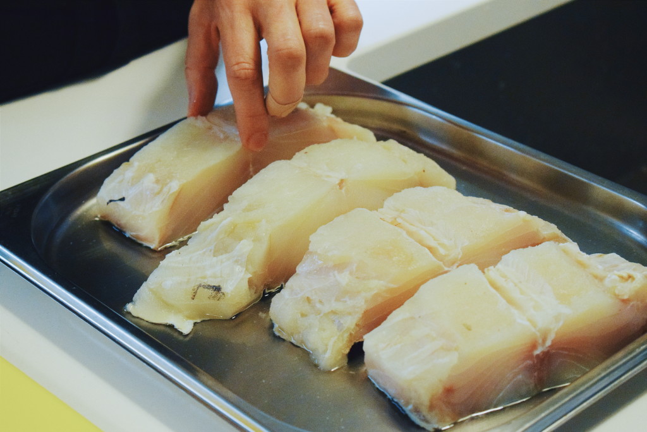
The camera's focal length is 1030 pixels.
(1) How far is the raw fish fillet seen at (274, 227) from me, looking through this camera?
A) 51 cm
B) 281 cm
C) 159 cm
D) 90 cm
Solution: A) 51 cm
